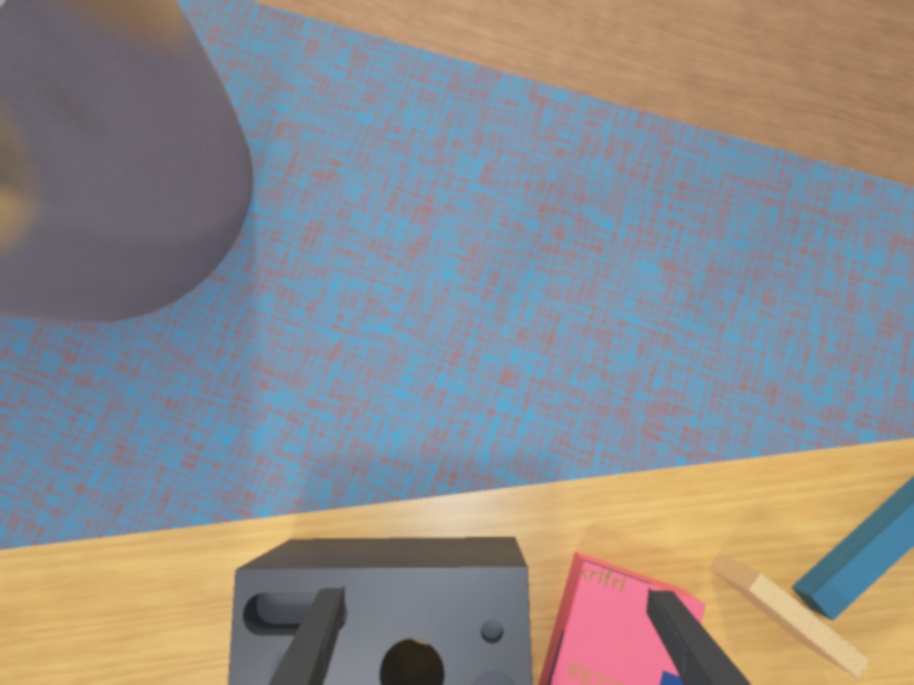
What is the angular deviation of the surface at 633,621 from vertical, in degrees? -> 90°.
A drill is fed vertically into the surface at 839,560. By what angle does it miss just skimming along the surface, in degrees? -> 1°.
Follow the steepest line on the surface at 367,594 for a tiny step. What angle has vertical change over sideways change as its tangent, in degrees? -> 0°.
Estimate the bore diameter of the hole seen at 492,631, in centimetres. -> 1.1 centimeters.
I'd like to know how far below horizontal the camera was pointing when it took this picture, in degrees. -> 79°.
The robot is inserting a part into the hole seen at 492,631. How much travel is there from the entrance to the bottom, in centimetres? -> 0.7 centimeters.
